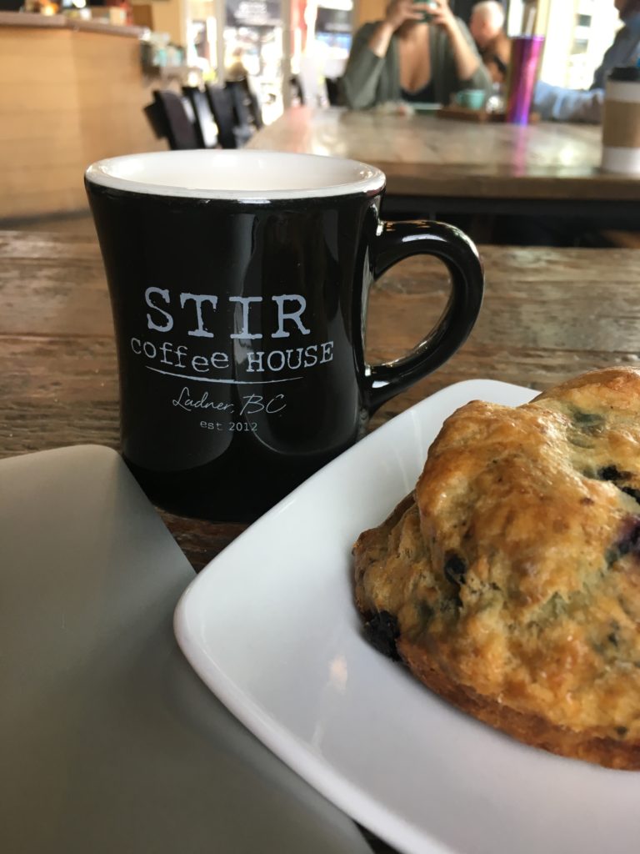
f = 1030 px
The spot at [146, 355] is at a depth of twenty-seven centimetres.
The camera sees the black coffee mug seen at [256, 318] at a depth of twenty-six centimetres.
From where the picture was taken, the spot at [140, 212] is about twenty-five centimetres away.
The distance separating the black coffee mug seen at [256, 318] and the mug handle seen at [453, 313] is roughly seven centimetres.
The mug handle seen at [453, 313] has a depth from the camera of thirty centimetres.
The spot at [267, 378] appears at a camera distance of twenty-seven centimetres.
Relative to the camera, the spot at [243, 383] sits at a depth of twenty-six centimetres.
